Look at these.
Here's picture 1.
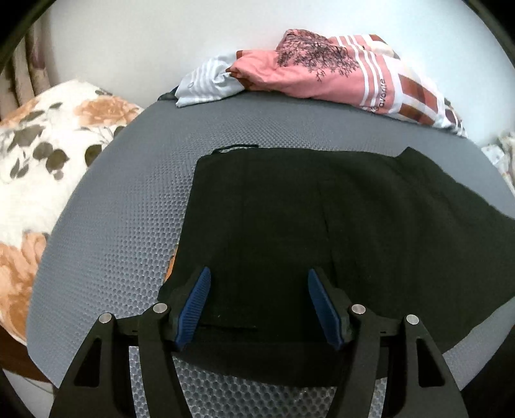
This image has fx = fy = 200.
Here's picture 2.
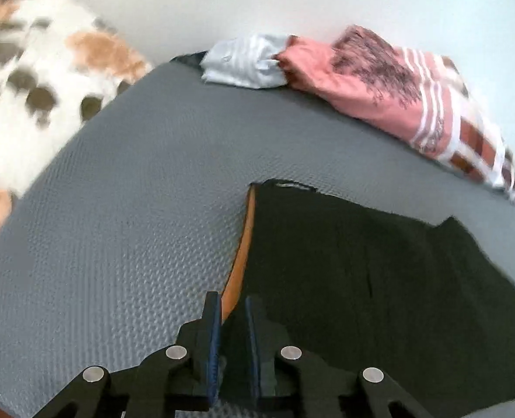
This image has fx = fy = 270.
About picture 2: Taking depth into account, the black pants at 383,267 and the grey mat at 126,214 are 9 inches apart.
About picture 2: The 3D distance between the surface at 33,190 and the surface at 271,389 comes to 11 inches.
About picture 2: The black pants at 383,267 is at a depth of 9 inches.
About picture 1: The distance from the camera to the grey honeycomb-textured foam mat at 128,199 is 7 inches.
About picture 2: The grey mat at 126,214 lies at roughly 8 inches from the camera.
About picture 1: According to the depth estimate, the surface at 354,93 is 12 inches from the camera.
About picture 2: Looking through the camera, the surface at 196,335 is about 3 inches away.
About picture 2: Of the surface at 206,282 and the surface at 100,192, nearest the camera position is the surface at 206,282.
